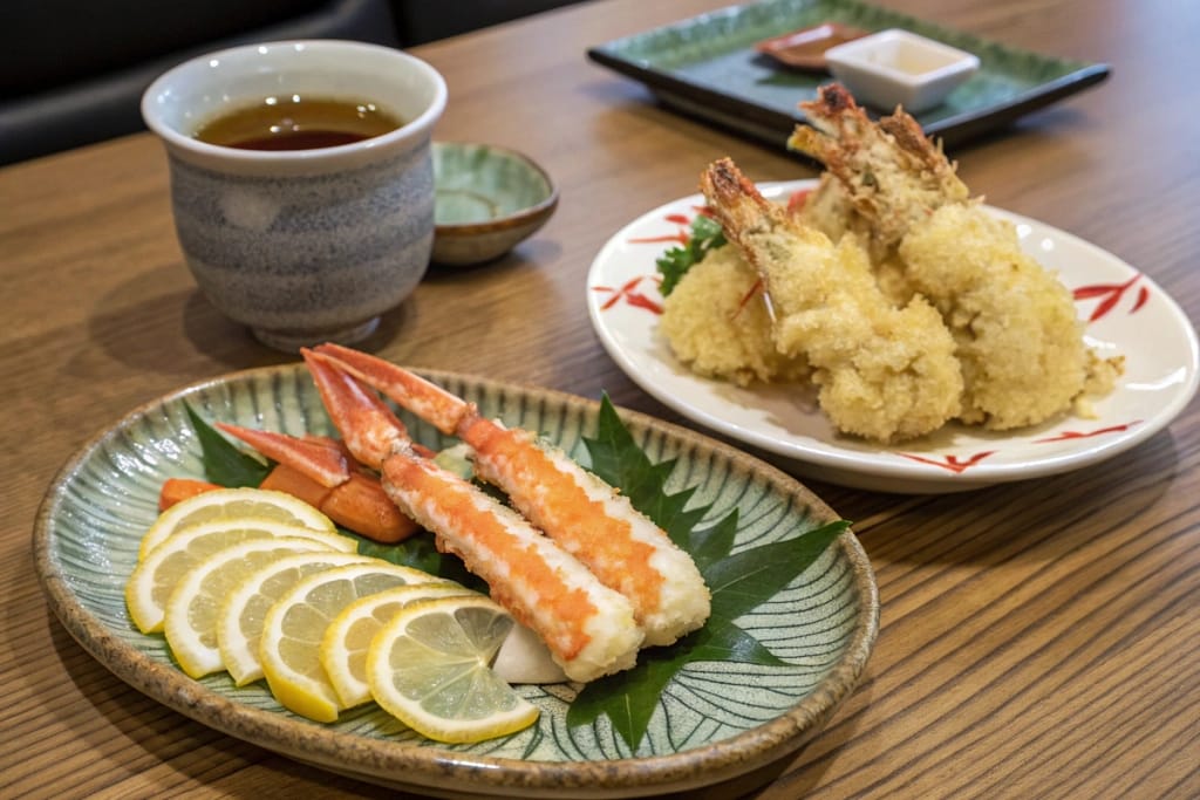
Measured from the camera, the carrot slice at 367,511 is 17.5 inches away.
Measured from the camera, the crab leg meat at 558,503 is 16.8 inches away.
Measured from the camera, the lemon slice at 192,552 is 16.6 inches away.
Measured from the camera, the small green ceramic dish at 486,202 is 23.9 inches away.
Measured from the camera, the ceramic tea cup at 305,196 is 19.1 inches away.
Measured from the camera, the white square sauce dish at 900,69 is 28.2 inches away.
